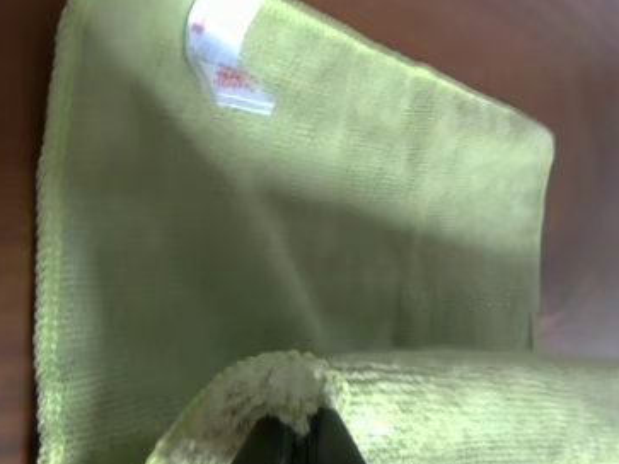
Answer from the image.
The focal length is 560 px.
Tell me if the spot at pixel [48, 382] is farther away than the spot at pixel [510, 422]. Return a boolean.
False

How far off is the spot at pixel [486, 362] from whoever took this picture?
18.5 cm.

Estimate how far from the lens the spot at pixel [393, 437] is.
14.6 cm.

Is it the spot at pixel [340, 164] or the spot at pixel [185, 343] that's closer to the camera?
The spot at pixel [185, 343].

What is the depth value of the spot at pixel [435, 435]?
15.5 cm.

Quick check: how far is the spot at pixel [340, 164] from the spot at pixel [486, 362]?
8.7 cm.

